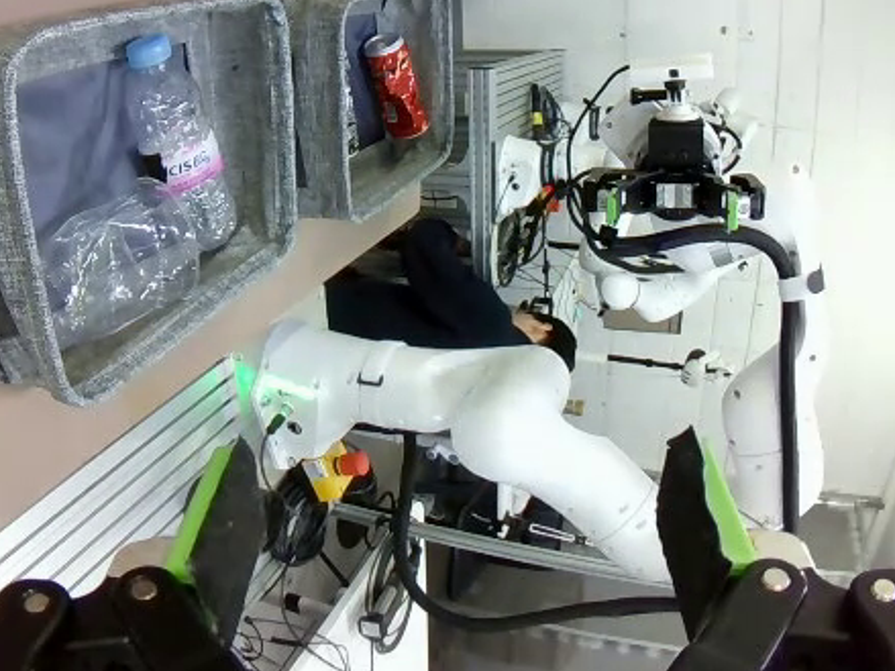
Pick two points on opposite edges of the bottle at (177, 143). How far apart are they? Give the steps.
Physical size: about 5.6 cm
Edges: (140, 154), (213, 133)
Size in pixels = sqrt((213 - 140)^2 + (154 - 133)^2) = 76 px
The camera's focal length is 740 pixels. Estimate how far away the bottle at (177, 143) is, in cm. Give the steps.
Distance = focal length * physical size / size in pixels = 740 * 5.6 / 76 = 54.5 cm
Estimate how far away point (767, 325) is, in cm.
343.8
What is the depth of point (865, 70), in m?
2.869
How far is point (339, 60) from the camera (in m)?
0.640
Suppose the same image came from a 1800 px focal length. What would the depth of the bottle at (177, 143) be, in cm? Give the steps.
Distance = focal length * physical size / size in pixels = 1800 * 5.6 / 76 = 132.6 cm
